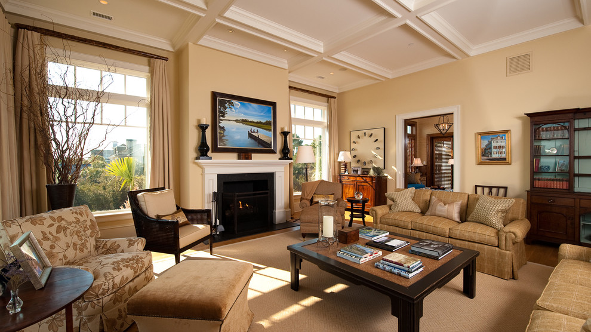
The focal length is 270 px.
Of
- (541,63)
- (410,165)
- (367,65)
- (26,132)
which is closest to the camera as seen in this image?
(26,132)

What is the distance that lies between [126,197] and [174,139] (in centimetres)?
120

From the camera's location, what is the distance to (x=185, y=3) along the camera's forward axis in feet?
10.7

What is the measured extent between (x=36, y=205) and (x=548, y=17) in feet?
24.3

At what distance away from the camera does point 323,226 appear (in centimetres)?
259

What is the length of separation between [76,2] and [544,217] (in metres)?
6.91

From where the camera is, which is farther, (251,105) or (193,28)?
(251,105)

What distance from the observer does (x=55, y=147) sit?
3.69m

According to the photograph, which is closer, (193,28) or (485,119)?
(193,28)

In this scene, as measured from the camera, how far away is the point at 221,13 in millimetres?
3451

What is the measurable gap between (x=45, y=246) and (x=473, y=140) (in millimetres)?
5991

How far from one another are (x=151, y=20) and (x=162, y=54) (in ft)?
2.62

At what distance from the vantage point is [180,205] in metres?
4.70

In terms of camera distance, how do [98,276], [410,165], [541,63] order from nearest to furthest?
[98,276], [541,63], [410,165]

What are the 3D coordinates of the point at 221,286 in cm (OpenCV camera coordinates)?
(-49, 79, 177)

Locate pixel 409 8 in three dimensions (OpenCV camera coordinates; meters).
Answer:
(1.44, -1.98, 3.41)

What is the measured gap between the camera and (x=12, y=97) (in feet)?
10.7

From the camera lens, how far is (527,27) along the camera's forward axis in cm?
411

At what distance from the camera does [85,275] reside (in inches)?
61.8

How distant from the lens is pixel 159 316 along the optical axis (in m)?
1.65

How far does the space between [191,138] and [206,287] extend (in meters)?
3.15

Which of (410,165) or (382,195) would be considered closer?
(382,195)

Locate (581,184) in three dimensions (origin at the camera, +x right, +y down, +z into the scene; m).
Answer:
(3.92, 0.25, 3.71)
